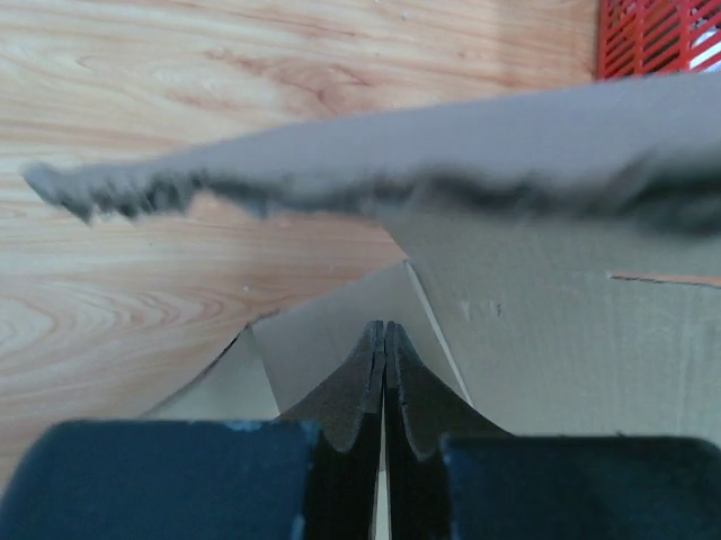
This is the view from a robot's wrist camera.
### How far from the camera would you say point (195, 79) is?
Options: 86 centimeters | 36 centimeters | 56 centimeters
36 centimeters

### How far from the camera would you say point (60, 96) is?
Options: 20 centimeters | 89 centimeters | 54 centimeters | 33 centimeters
33 centimeters

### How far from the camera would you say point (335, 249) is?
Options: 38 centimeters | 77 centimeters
38 centimeters

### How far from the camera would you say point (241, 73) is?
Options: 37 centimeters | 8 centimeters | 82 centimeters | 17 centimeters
37 centimeters

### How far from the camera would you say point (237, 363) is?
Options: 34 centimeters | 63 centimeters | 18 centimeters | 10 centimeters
34 centimeters

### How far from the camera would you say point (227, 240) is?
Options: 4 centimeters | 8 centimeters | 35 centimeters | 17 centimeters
35 centimeters

